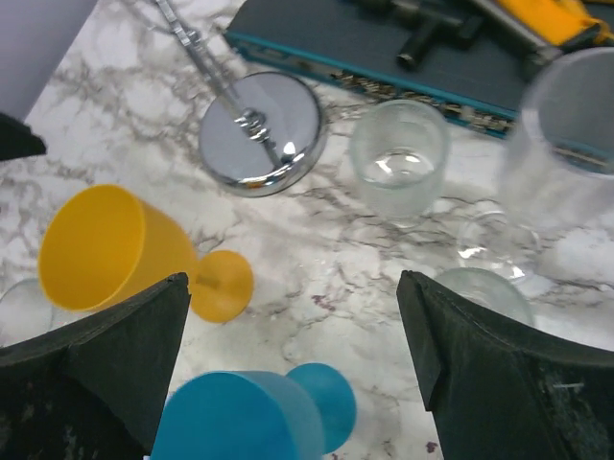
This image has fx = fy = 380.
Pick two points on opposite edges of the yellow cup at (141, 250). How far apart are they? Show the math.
Actual size ≈ 18.0 cm
Edges: (42, 243), (245, 259)
Size in pixels = √((245 − 42)² + (259 − 243)²) = 204 px
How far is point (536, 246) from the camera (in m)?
0.317
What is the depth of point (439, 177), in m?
0.261
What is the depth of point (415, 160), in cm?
35.5
